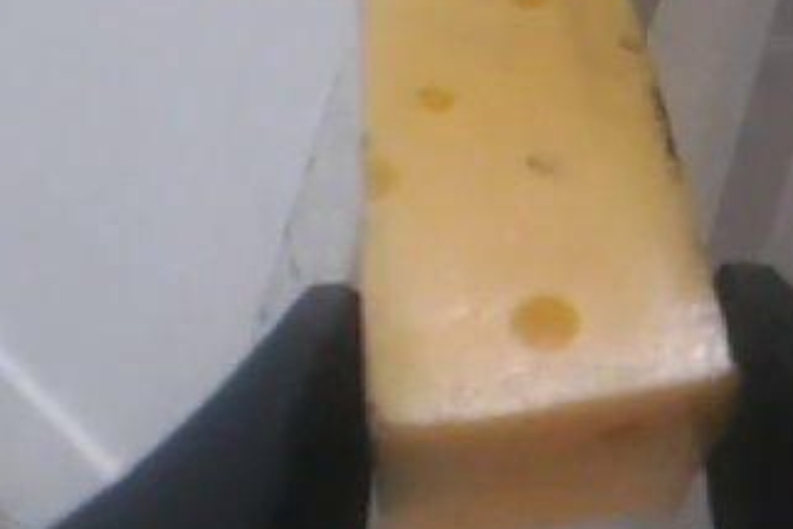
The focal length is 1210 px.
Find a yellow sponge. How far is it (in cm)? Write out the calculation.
Position in the image: (527, 238)
Endpoints: (358, 263), (694, 221)
Size in the image = √((694 - 358)² + (263 - 221)²) = 339 px
Real size ≈ 3.1 cm
Distance = focal length × real size / size in the image = 1210 × 3.1 / 339 = 11.1 cm
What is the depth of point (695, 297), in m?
0.106
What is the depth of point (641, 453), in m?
0.103
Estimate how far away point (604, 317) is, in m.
0.105
